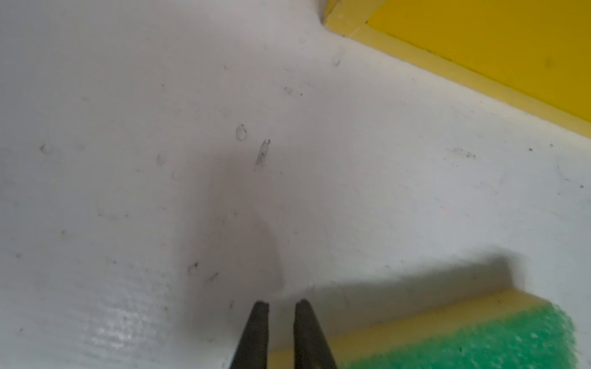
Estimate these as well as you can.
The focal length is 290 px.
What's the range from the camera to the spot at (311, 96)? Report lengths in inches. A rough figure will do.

4 in

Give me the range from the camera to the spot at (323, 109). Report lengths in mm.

109 mm

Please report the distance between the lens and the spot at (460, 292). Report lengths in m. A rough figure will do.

0.13 m

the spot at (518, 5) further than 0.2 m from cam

no

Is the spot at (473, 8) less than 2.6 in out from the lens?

no

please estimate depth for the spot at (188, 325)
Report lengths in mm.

106 mm

